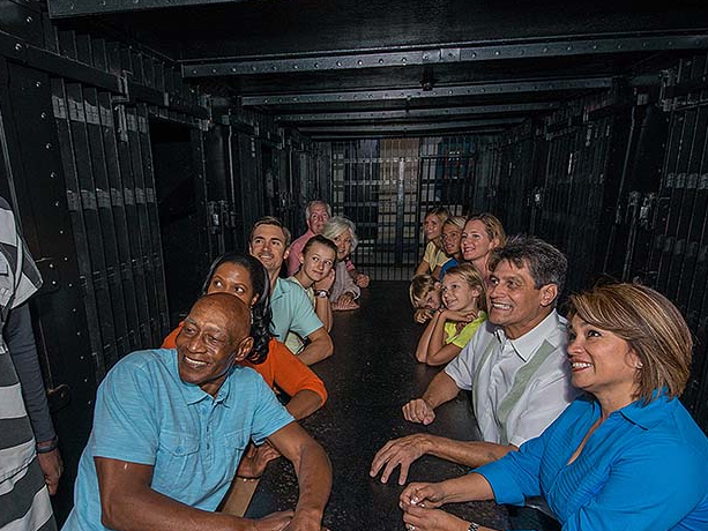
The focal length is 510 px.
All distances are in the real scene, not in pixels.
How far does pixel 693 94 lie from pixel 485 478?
3.99m

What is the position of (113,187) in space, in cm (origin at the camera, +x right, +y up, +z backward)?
(-180, 55, -375)

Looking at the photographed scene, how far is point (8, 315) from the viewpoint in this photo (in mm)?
1935

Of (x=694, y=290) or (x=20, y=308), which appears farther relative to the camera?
(x=694, y=290)

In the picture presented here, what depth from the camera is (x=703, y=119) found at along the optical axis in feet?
14.4

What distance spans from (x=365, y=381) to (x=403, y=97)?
4693 millimetres

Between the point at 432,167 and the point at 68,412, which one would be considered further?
the point at 432,167

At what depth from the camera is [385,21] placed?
404 centimetres

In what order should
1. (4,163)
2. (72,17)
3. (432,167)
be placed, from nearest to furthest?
(4,163) < (72,17) < (432,167)

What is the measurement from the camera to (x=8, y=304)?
1.87 metres

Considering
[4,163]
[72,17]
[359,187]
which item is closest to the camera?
[4,163]

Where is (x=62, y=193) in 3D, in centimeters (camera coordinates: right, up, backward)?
(-184, 43, -314)

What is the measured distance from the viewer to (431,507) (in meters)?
1.70

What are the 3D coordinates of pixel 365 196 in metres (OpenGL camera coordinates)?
(0.22, 1.88, -15.52)

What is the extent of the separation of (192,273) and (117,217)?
213cm

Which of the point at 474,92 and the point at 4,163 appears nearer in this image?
the point at 4,163

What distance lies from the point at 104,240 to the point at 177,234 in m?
2.41

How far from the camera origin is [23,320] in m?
2.02

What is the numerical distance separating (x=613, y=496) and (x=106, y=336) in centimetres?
329

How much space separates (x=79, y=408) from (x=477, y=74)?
5.23 m

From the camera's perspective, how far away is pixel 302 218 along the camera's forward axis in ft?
35.9

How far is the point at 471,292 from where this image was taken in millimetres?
3363

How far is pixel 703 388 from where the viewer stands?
159 inches
